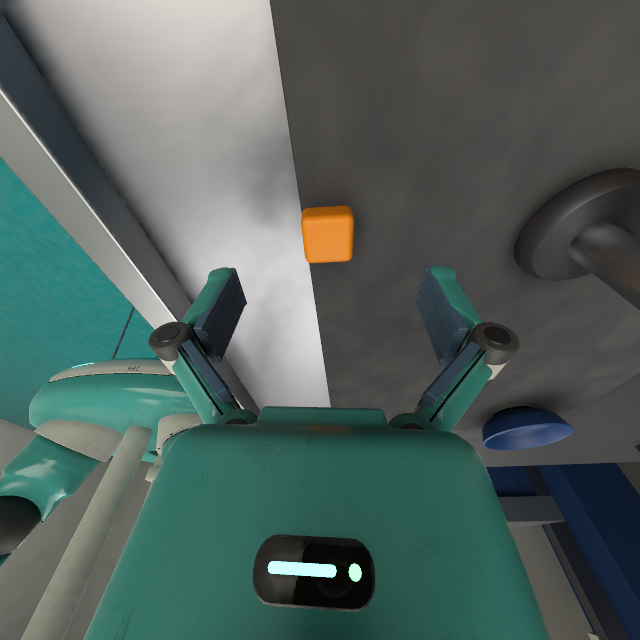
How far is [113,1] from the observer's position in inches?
3.75

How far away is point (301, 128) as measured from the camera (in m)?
0.120

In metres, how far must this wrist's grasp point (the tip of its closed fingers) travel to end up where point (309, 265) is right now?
0.050

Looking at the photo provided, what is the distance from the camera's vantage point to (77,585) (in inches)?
15.54

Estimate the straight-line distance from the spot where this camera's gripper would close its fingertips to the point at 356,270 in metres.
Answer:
0.053

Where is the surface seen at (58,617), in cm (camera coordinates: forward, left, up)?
(36.9, 39.1, -44.5)

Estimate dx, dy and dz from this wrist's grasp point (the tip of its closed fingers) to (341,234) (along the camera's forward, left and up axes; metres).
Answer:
(0.006, -0.007, 0.029)

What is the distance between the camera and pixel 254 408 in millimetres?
343

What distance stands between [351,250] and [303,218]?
34 mm

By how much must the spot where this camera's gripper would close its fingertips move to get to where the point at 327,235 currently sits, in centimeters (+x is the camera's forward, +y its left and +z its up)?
(0.6, 0.1, 2.9)

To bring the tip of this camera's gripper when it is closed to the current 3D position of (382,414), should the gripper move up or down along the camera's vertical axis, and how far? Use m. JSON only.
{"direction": "down", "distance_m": 0.043}

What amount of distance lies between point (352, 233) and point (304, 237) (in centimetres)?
2.8

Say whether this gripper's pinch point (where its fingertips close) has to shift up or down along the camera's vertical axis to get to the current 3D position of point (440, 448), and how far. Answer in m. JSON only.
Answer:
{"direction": "down", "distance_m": 0.046}

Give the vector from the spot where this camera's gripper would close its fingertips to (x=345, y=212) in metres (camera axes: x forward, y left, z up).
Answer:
(0.002, -0.009, 0.040)

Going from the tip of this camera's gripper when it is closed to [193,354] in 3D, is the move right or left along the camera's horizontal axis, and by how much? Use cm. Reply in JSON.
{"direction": "left", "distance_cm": 5.0}

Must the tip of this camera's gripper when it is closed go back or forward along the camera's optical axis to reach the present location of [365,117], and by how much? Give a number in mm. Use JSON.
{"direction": "back", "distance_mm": 18}

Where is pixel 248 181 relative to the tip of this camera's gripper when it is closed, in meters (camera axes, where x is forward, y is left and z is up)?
(0.007, 0.046, 0.060)

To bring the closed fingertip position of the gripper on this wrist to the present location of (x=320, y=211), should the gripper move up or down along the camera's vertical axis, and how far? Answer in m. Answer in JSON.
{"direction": "up", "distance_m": 0.042}

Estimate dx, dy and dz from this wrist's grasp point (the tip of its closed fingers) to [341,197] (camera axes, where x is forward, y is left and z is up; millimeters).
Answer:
(8, -8, 52)

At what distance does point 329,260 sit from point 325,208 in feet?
0.097
